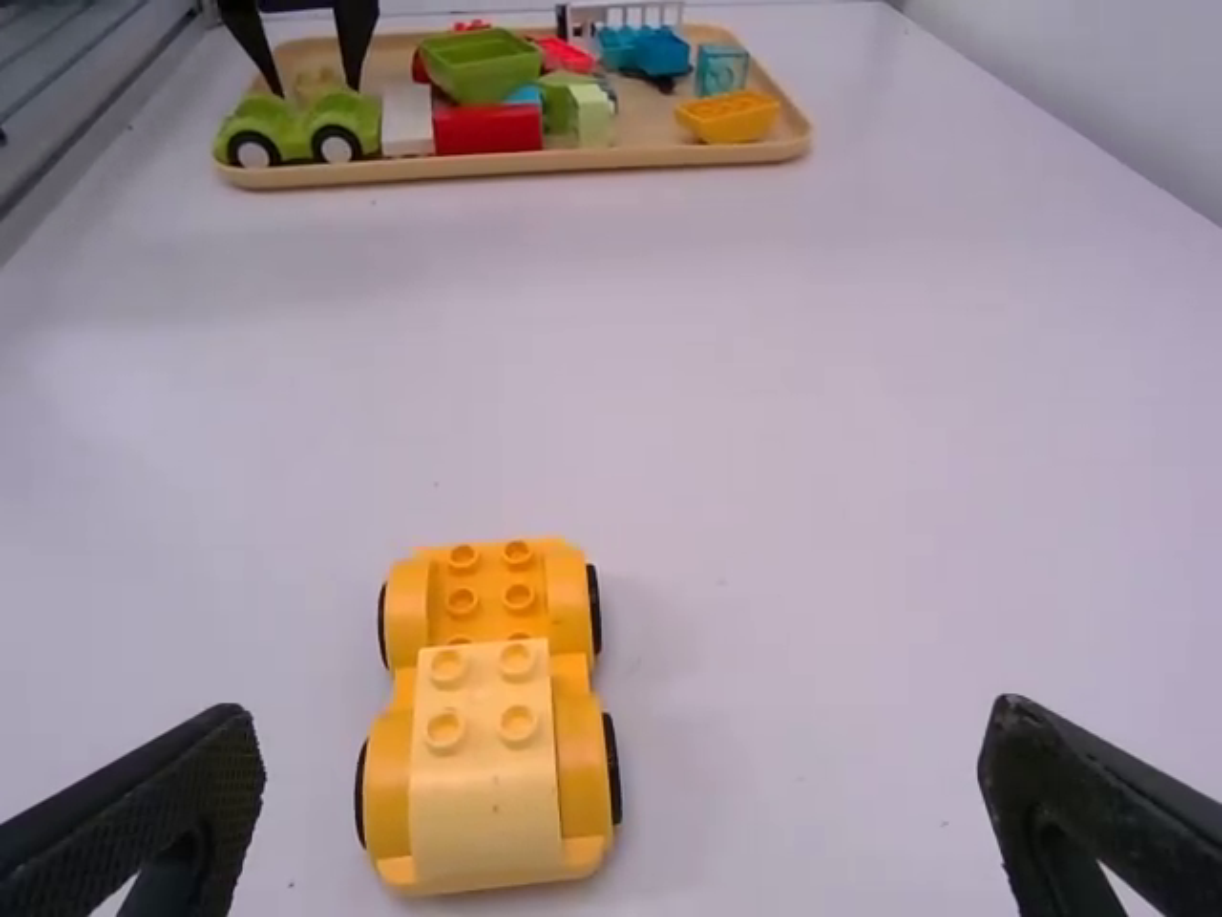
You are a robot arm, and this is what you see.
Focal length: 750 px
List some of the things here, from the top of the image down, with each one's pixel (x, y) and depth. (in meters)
clear blue toy block: [617, 46], 0.560 m
clear blue toy block: [659, 52], 0.551 m
red toy block: [558, 54], 0.542 m
green toy bin: [478, 65], 0.465 m
clear blue toy block: [718, 69], 0.537 m
clear blue toy block: [529, 94], 0.466 m
light green toy block: [590, 109], 0.461 m
yellow toy bin: [739, 115], 0.471 m
red toy block: [501, 128], 0.445 m
wooden tray: [648, 132], 0.500 m
yellow toy car: [491, 761], 0.164 m

